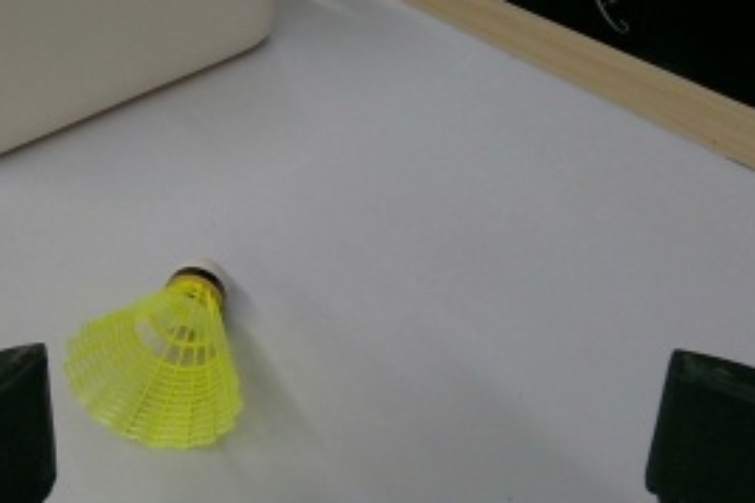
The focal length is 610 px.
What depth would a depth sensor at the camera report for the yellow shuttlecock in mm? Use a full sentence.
Seen from the camera, the yellow shuttlecock lies at a depth of 247 mm.
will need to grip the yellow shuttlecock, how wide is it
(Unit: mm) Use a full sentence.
The yellow shuttlecock measures 59 mm across.
